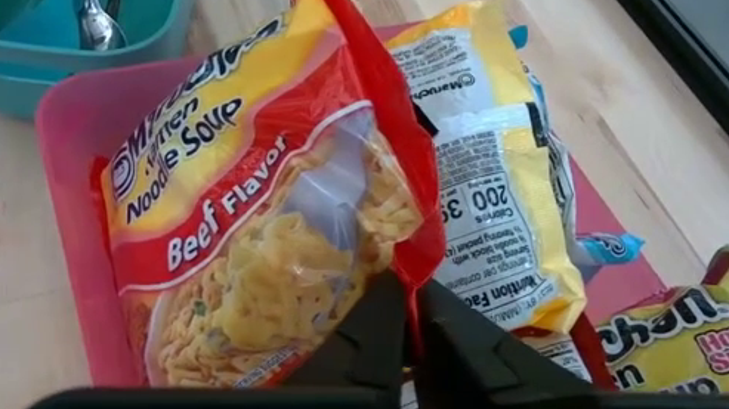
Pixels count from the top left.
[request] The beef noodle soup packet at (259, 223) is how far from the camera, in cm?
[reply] 11.6 cm.
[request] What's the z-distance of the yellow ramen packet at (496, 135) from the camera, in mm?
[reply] 146 mm.
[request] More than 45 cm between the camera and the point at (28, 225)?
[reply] No.
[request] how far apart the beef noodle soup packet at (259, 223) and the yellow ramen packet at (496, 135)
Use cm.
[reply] 7.6 cm.
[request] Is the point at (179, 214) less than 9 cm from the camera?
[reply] No.
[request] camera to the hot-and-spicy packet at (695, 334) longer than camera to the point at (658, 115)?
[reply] No.
